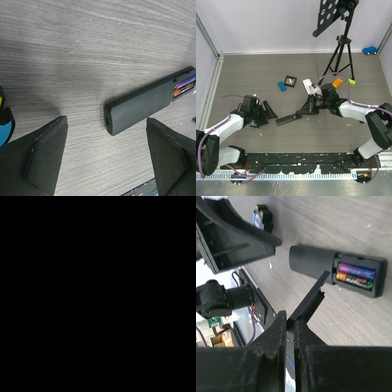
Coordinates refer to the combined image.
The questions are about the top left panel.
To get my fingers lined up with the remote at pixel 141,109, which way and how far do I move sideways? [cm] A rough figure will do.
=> In the left-right direction, the remote at pixel 141,109 is displaced from the claw by 4 cm right.
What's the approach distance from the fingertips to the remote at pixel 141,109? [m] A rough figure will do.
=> Moving straight along its axis, the tool tip reaches the level of the remote at pixel 141,109 after 0.03 m.
